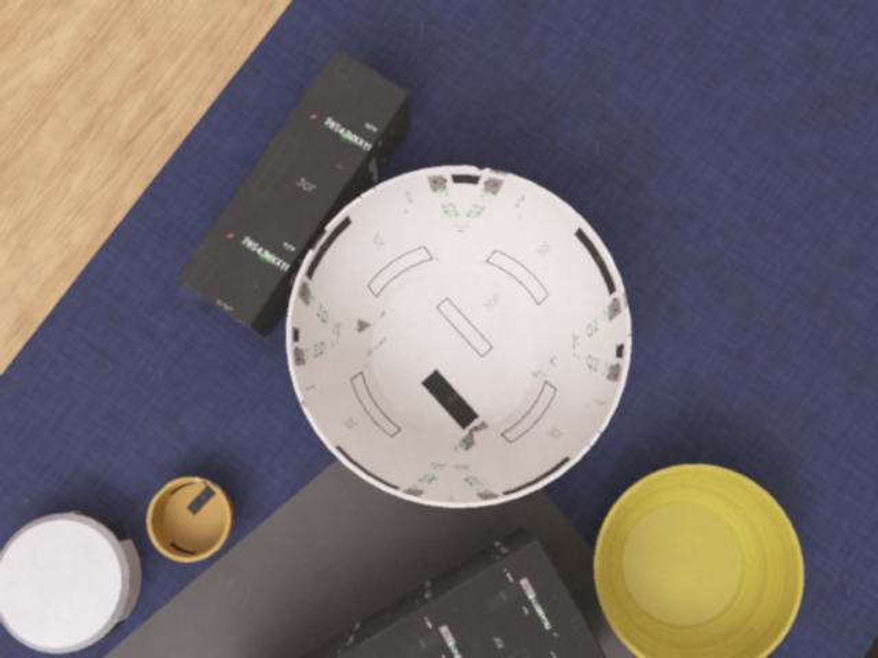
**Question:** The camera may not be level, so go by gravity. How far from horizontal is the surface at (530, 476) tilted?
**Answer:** 76°

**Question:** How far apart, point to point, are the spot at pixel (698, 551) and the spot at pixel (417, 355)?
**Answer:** 23 cm

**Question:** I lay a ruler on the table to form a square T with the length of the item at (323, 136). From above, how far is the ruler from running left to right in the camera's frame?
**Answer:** 28°

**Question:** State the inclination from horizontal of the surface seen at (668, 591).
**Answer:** 0°

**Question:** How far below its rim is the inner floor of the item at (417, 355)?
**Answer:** 9 cm

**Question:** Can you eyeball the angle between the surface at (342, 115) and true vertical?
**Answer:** 90°

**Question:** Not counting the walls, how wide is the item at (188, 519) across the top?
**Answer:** 5 cm

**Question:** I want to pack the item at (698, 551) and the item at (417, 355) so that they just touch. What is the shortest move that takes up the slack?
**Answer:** 5 cm

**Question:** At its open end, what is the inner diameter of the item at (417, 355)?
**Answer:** 20 cm

